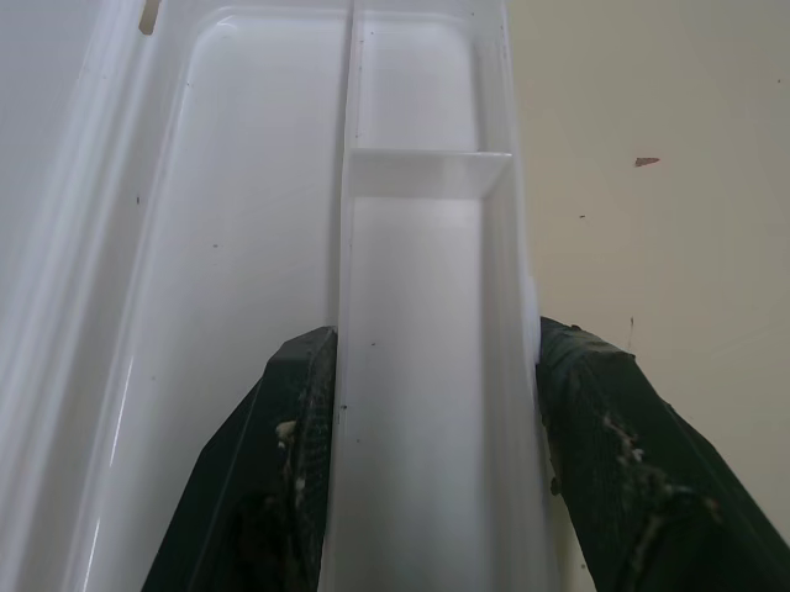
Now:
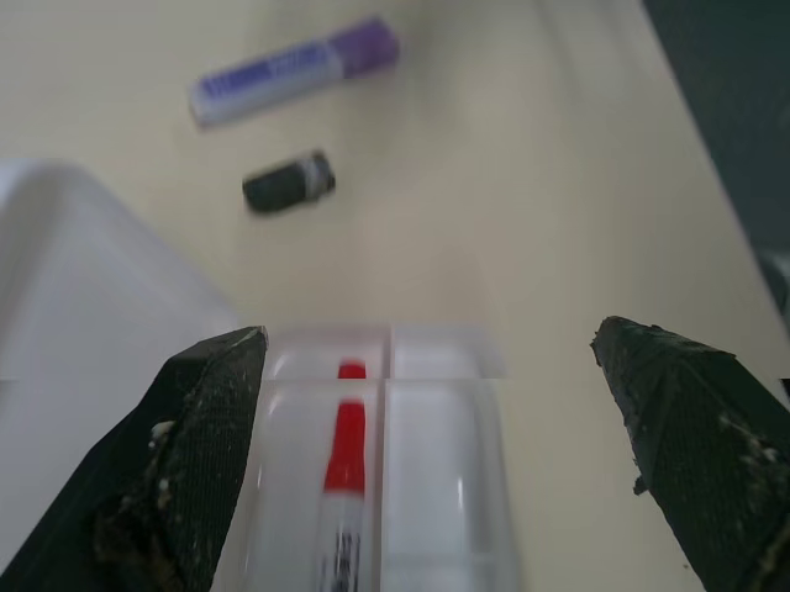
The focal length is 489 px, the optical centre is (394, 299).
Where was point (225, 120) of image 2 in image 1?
out of view
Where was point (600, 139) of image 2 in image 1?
out of view
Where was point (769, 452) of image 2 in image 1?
on the gripper
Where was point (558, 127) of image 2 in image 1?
out of view
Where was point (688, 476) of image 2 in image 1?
on the gripper
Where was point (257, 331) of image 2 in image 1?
on the gripper
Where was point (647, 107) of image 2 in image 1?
out of view
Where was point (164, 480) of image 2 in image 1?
on the gripper
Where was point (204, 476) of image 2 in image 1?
on the gripper
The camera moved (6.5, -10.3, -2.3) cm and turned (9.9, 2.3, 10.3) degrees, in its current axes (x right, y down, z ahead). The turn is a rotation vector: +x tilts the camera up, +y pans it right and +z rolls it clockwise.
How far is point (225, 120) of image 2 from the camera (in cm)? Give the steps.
Match in image 1: out of view, so can't triangulate
Depth ≈ 24.6 cm
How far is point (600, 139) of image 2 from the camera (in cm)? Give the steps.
Match in image 1: out of view, so can't triangulate
Depth ≈ 24.1 cm
